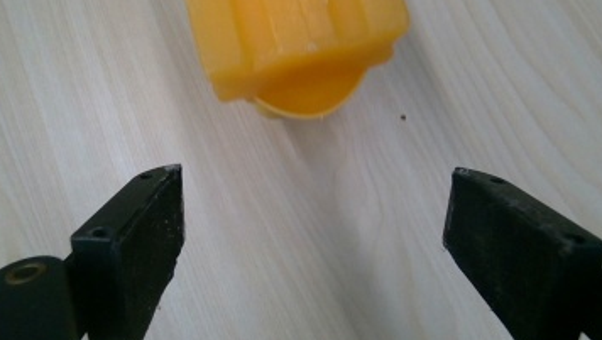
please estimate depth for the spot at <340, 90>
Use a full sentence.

From the viewpoint of this photo, the spot at <340, 90> is 14.3 cm away.

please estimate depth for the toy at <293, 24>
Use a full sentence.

From the viewpoint of this photo, the toy at <293, 24> is 11.9 cm away.

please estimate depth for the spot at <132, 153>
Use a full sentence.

From the viewpoint of this photo, the spot at <132, 153> is 19.6 cm away.

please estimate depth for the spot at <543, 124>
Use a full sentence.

From the viewpoint of this photo, the spot at <543, 124> is 20.4 cm away.

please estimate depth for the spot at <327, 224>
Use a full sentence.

From the viewpoint of this photo, the spot at <327, 224> is 19.3 cm away.

